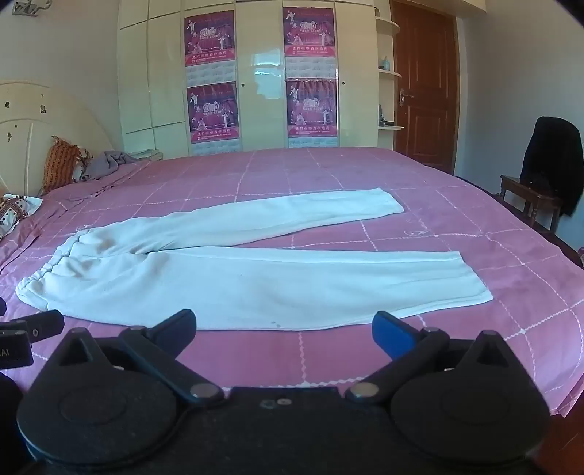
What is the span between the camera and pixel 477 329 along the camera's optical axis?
0.275m

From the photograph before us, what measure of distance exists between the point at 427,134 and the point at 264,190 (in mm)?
2488

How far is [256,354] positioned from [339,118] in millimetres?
2058

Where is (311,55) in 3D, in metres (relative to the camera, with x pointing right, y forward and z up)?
(0.175, 1.669, 1.459)

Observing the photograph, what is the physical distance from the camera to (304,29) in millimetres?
1556

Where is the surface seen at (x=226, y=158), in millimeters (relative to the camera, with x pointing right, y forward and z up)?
(-306, 1284, 453)

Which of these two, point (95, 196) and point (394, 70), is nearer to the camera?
point (95, 196)

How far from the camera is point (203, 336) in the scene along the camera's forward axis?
11.88 inches

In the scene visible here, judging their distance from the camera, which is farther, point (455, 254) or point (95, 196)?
point (95, 196)

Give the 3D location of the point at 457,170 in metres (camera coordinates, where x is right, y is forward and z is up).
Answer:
(1.928, 2.563, 0.890)

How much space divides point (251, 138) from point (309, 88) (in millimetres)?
597

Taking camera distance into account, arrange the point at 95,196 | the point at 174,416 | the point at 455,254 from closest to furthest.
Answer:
the point at 174,416 → the point at 455,254 → the point at 95,196

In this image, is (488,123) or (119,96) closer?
(119,96)

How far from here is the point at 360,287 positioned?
0.366 m

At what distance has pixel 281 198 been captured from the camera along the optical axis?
27.56 inches

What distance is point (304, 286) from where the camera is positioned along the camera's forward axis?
0.379m

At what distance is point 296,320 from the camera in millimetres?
317

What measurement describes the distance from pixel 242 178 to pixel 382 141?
1.885 metres

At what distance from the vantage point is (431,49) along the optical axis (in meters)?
1.943

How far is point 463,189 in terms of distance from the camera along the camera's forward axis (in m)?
0.752

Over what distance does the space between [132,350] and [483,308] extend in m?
0.402

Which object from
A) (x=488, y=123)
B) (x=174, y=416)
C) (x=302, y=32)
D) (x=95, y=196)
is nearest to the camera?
(x=174, y=416)

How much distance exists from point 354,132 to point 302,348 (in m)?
2.071
